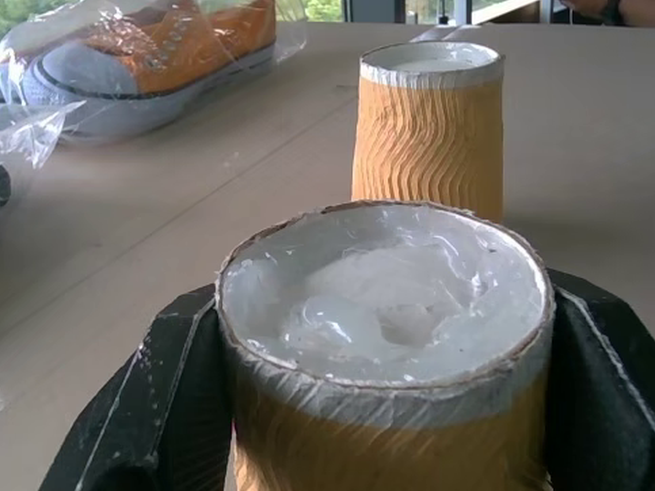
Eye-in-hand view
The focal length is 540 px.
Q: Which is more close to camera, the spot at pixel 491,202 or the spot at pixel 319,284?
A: The spot at pixel 319,284.
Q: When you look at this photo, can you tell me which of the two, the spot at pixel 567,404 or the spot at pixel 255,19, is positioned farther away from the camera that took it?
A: The spot at pixel 255,19.
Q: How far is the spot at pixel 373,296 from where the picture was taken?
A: 8.6 centimetres.
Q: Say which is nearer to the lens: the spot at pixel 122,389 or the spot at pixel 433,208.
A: The spot at pixel 122,389.
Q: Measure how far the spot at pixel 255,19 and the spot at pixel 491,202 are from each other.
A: 37.0 centimetres.
